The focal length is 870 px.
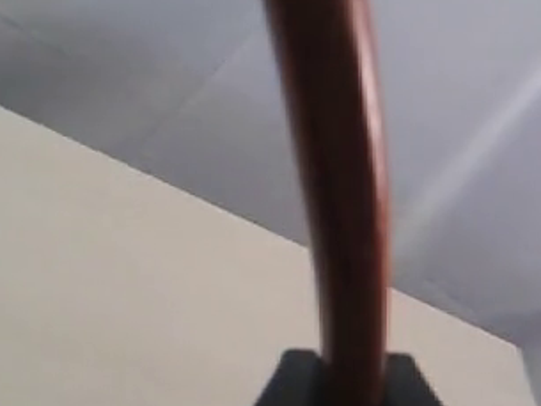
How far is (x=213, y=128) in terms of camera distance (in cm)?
94.0

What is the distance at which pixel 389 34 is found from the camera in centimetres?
87.9

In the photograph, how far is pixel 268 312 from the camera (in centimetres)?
62.9

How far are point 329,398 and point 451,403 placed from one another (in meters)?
0.643

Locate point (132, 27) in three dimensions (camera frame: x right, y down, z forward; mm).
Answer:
(-134, -171, 861)

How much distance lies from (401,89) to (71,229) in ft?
1.511

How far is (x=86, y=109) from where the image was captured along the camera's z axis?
3.046 ft

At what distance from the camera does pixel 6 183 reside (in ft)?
1.862

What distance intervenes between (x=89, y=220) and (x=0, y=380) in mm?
143

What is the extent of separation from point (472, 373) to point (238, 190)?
36.0 cm

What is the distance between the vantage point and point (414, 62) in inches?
35.46

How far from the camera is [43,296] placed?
524mm

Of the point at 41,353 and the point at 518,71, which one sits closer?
the point at 41,353

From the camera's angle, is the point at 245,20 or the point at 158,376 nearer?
the point at 158,376

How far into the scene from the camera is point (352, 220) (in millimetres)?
85

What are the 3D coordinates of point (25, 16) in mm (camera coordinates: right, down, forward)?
(-234, -179, 856)

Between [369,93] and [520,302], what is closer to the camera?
[369,93]

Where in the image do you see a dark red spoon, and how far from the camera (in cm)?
(316, 71), 7.6 cm
